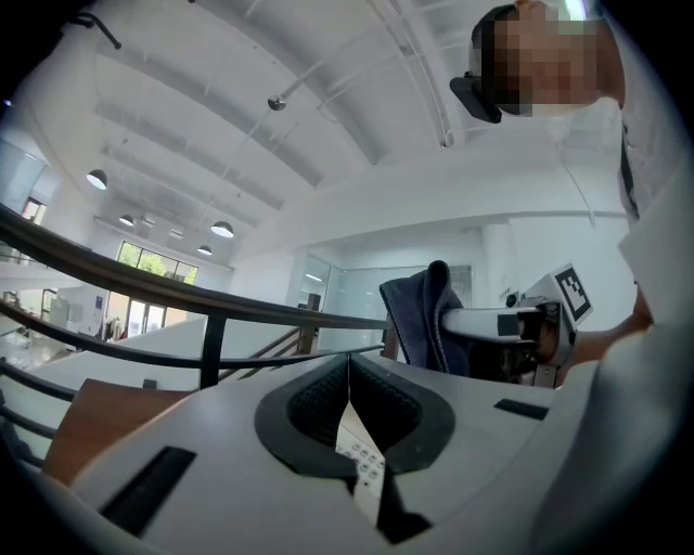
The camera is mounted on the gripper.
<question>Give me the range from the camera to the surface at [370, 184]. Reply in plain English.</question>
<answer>Roughly 9.5 feet from the viewpoint.</answer>
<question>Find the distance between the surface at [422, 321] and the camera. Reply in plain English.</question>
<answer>It's about 0.5 feet away.</answer>
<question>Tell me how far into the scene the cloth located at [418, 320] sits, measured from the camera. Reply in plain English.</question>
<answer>Estimated at 0.5 feet.</answer>
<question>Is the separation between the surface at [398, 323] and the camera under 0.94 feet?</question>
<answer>Yes.</answer>
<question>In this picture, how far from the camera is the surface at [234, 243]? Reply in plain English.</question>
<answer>19.4 feet from the camera.</answer>
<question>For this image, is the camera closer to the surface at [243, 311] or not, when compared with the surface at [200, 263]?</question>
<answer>Yes.</answer>
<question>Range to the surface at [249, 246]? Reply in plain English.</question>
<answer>I'd estimate 17.5 feet.</answer>
